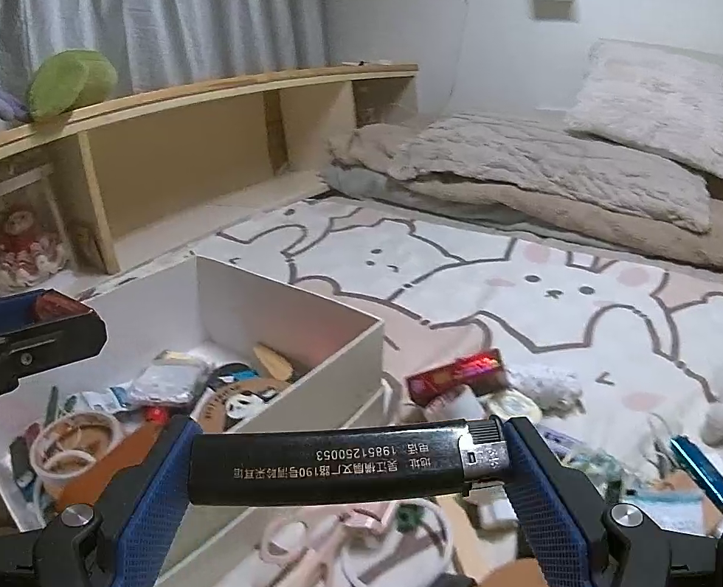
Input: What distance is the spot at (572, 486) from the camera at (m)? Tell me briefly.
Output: Its depth is about 0.079 m.
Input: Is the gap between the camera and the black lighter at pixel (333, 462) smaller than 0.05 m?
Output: No
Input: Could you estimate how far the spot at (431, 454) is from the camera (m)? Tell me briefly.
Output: The depth is 0.103 m.
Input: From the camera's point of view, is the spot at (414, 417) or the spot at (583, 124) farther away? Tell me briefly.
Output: The spot at (583, 124) sits farther back.
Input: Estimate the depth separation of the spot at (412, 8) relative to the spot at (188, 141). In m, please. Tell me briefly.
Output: 0.201 m behind.
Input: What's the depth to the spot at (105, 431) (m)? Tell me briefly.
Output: Somewhere near 0.346 m.
